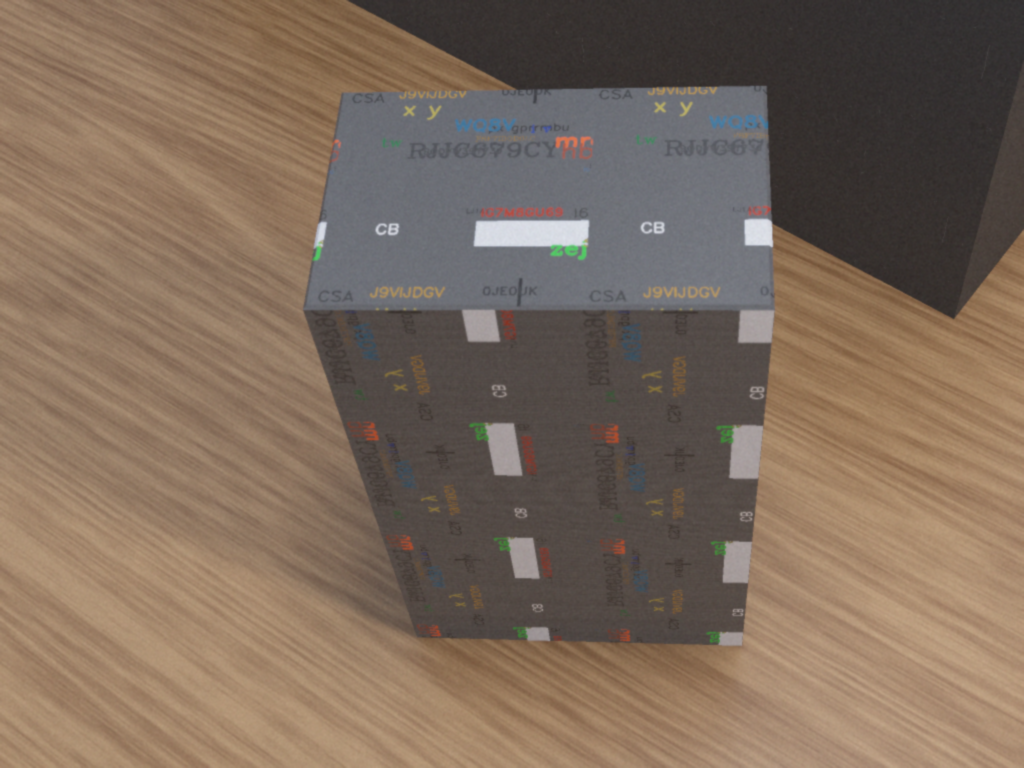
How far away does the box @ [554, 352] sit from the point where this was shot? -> 12.3 inches
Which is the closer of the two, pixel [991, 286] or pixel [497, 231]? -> Pixel [497, 231]
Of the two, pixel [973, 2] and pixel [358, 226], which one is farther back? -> Pixel [973, 2]
